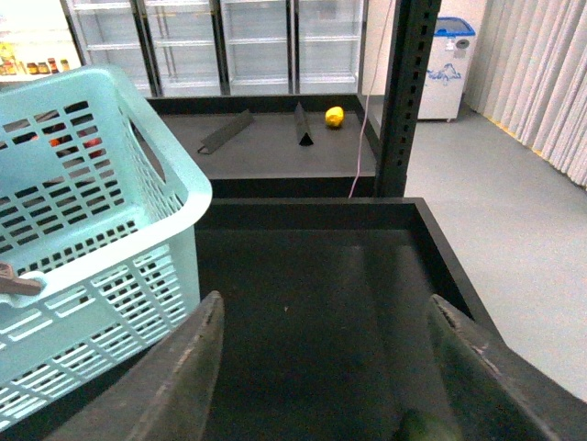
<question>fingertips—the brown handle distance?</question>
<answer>7.4 inches</answer>
